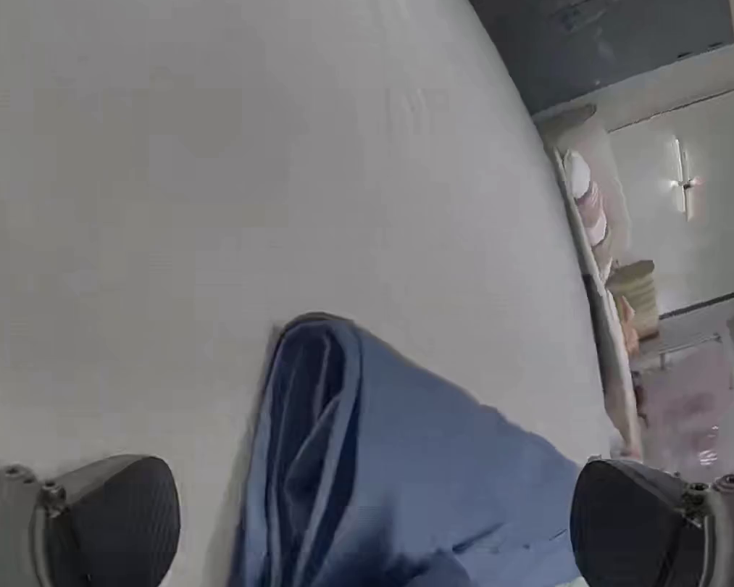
The depth of point (640, 30) minus the depth of point (69, 233) comes out to 2048 millimetres.
Measured point to point, point (69, 233) and point (640, 30) are 3453 millimetres apart.
The estimated depth of point (316, 80) from the camera is 197 millimetres.
Seen from the camera, point (438, 130) lies at a depth of 345 millimetres.
The range from the camera to point (227, 12) is 149 millimetres.
Straight-line distance, point (316, 80) to point (227, 12): 61 millimetres.
